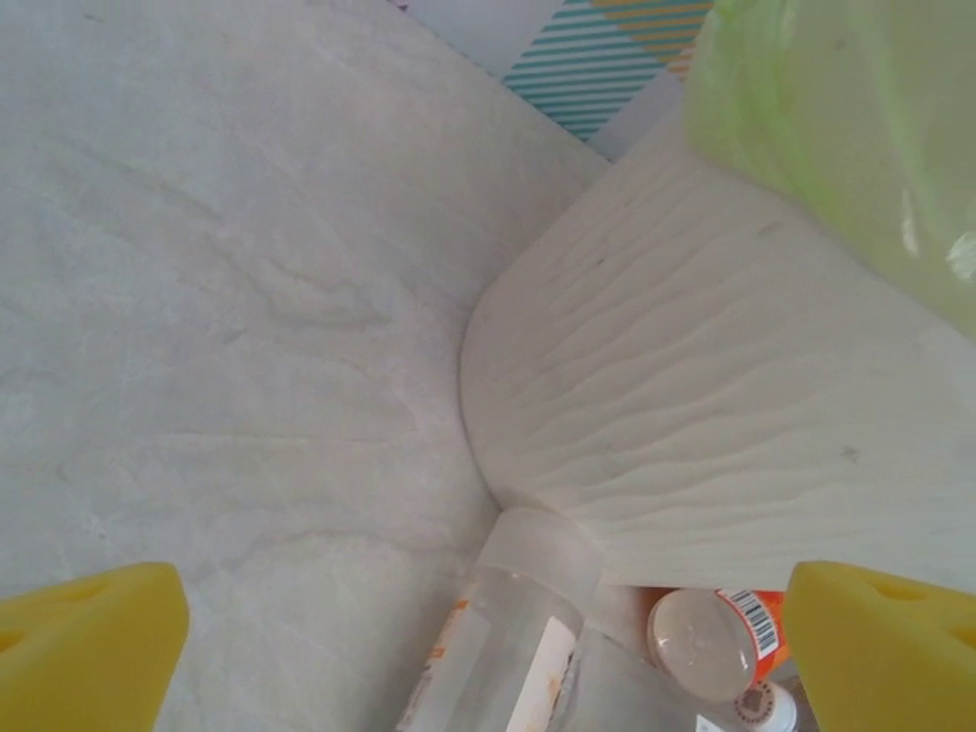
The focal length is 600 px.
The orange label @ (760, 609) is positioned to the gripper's right.
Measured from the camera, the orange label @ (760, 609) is 320 millimeters away.
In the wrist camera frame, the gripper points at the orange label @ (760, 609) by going down.
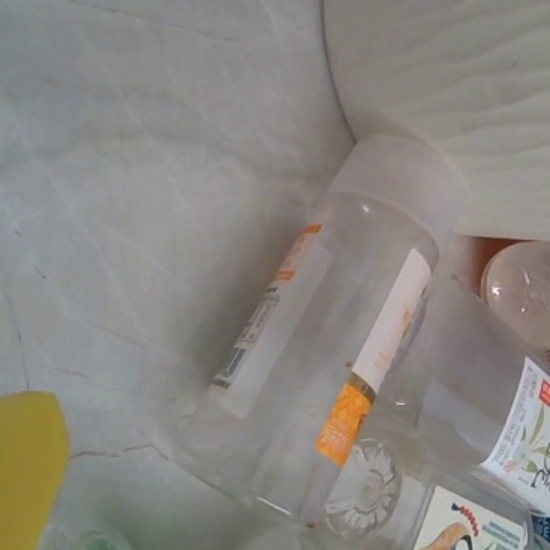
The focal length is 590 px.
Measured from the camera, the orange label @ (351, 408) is 209 millimeters away.
